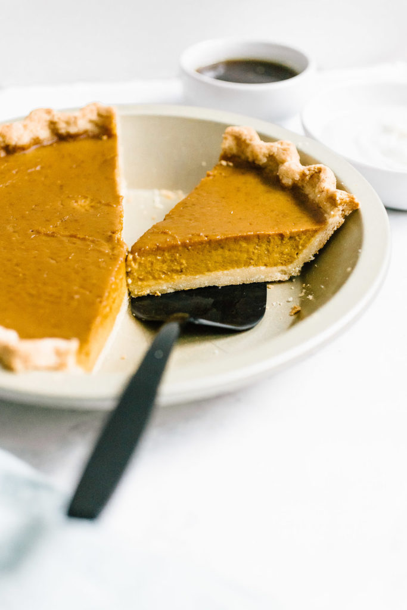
How far away does the small white bowl @ (x=247, y=93) sit from the point where this was shot? Reply in plain English.

Estimated at 20.6 in.

In the real world, how long is the small white bowl @ (x=247, y=93)? Reply in plain English.

Best guess, 3.5 in.

